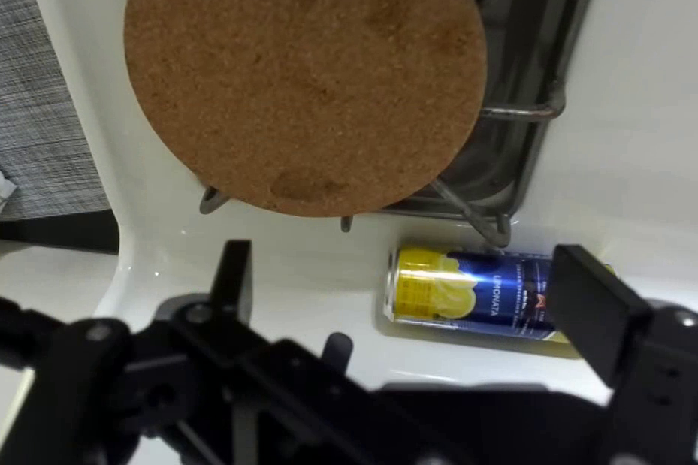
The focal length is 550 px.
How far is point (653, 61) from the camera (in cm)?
28.6
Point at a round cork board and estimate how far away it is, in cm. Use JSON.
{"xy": [304, 80], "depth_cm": 28.1}
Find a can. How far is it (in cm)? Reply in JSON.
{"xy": [466, 292], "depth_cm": 36.9}
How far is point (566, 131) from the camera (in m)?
0.322
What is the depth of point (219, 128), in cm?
31.0
